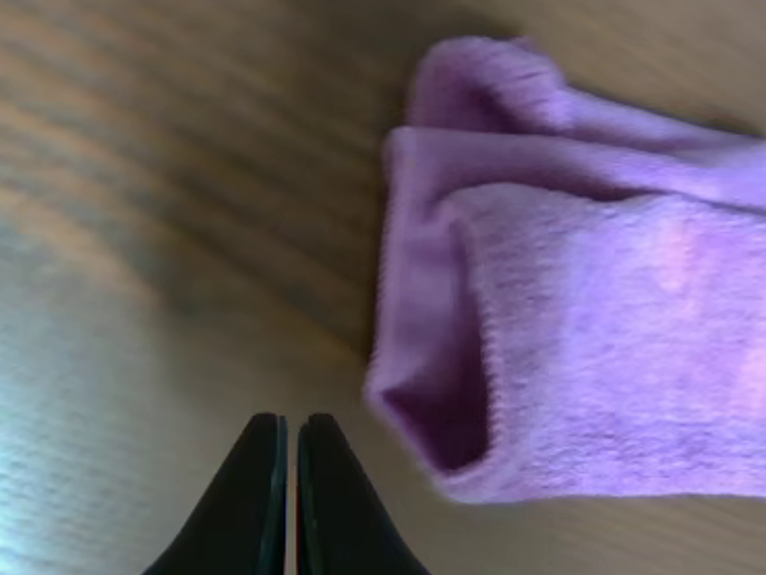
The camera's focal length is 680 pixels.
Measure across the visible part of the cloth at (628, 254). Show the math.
Actual size ≈ 12.0 cm
Edges: (607, 495), (641, 109)
Apparent size = √((641 − 607)² + (495 − 109)²) = 387 px
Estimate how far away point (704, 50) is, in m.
0.239
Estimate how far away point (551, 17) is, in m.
0.223
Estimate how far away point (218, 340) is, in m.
0.189
